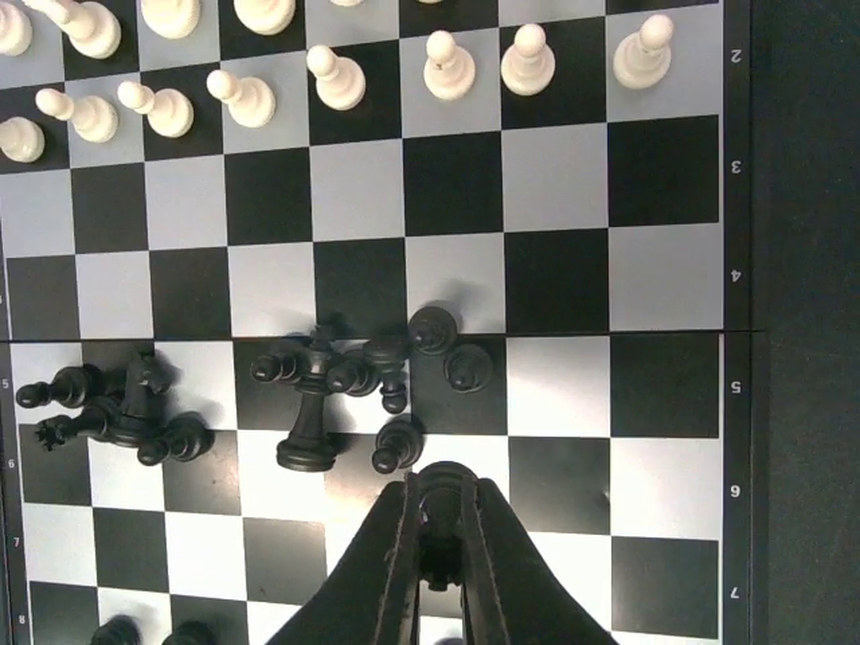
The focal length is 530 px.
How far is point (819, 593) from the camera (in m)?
0.169
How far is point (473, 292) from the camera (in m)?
0.167
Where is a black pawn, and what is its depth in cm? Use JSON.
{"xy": [466, 368], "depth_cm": 16.7}
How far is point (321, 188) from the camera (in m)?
0.174
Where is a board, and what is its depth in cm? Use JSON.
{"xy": [571, 215], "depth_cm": 16.1}
